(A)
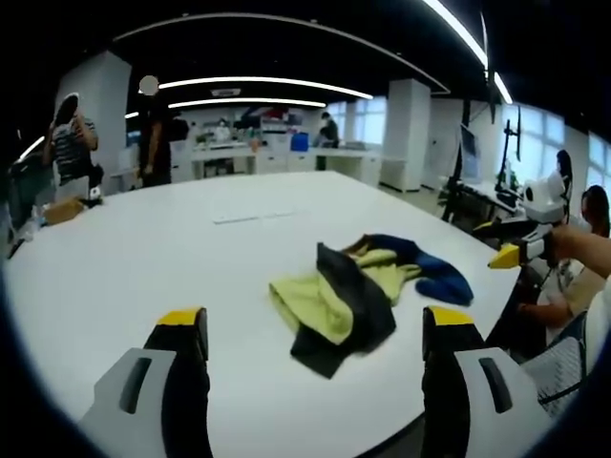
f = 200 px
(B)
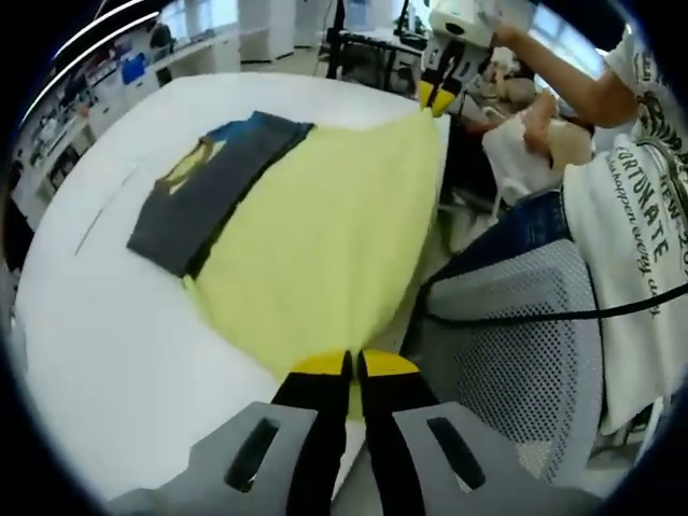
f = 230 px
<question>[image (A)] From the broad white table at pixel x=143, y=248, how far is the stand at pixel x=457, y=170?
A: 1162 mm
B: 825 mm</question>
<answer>A: 1162 mm</answer>
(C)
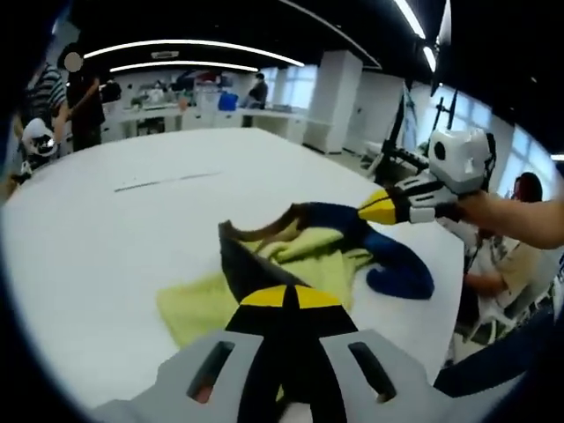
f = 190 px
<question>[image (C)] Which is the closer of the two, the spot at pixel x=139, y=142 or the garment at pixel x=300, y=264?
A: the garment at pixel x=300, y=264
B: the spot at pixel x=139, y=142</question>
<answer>A: the garment at pixel x=300, y=264</answer>
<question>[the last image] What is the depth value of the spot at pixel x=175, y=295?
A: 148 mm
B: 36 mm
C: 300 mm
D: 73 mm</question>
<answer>A: 148 mm</answer>
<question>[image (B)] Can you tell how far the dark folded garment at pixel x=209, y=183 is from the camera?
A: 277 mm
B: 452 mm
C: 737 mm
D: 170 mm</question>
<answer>A: 277 mm</answer>
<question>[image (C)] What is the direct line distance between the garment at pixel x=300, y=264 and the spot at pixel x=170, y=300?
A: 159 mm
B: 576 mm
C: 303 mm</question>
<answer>A: 159 mm</answer>
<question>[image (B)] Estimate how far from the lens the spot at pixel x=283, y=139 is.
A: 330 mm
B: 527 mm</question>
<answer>A: 330 mm</answer>
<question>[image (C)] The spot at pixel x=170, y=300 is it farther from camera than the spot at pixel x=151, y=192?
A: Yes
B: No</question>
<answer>B: No</answer>
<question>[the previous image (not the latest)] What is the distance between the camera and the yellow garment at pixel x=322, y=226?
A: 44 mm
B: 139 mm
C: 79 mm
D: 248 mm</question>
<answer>D: 248 mm</answer>
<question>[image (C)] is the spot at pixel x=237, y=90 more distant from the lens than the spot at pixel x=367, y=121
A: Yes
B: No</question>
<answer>A: Yes</answer>
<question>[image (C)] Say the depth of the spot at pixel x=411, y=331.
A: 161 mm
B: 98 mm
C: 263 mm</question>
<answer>A: 161 mm</answer>
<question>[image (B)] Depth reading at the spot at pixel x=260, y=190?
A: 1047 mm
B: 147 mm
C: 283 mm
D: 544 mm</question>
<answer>C: 283 mm</answer>
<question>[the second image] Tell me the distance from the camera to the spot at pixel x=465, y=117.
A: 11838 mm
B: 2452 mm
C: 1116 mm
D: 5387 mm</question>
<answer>C: 1116 mm</answer>
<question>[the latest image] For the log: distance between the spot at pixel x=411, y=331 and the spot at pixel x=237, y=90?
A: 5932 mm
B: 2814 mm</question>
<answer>A: 5932 mm</answer>
